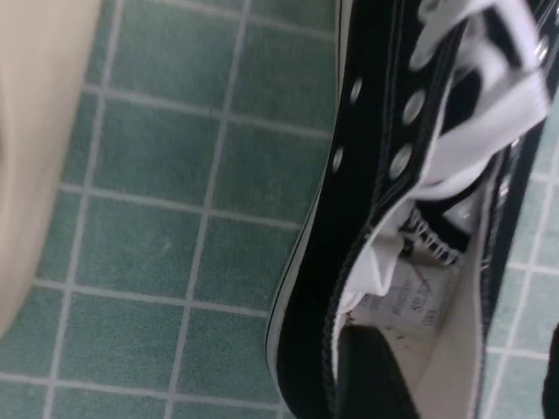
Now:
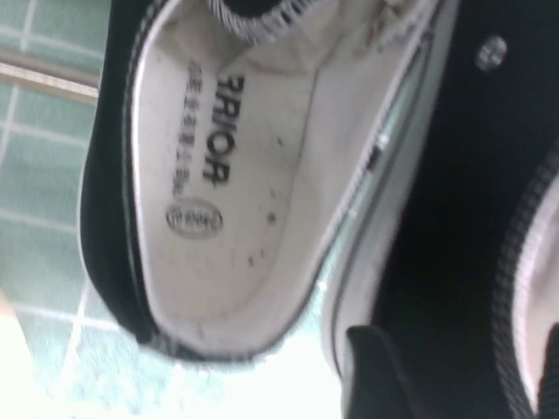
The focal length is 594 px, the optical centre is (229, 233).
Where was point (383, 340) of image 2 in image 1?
on the gripper
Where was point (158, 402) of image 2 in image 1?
out of view
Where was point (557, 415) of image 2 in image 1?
on the gripper
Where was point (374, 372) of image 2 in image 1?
on the gripper
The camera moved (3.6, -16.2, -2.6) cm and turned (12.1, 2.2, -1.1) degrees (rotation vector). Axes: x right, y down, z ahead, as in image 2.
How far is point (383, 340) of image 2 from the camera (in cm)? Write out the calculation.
Match in image 1: it moves with the camera, so can't triangulate
Estimated depth ≈ 10.4 cm
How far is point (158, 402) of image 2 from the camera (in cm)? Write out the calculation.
Match in image 1: out of view, so can't triangulate
Estimated depth ≈ 26.7 cm
